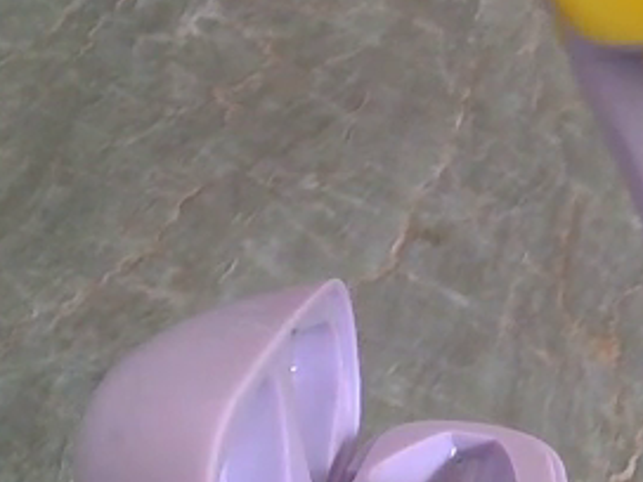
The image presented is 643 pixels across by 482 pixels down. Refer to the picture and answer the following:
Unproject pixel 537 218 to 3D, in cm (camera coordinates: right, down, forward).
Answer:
(7.2, -0.7, 30.6)

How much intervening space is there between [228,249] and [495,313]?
0.265ft

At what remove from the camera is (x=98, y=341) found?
22.1cm

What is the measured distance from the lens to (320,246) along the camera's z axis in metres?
0.26

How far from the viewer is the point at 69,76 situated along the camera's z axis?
27.2 centimetres

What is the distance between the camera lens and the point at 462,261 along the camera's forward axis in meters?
0.28

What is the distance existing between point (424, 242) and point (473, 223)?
2.3cm

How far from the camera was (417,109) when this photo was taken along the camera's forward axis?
1.046 ft

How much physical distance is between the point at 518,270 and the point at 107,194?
124 millimetres

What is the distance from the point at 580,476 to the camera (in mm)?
244

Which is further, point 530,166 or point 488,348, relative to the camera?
point 530,166

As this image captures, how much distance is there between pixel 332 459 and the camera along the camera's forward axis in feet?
0.29

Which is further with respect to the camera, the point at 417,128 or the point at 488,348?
the point at 417,128

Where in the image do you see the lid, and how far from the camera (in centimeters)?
(216,461), 5.8 centimeters

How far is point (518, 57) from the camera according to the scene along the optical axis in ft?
1.19

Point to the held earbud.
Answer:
(641, 150)

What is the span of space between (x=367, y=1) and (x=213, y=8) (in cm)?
6.3

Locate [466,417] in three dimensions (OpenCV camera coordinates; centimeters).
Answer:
(3.9, 4.7, 24.4)

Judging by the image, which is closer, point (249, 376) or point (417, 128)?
point (249, 376)
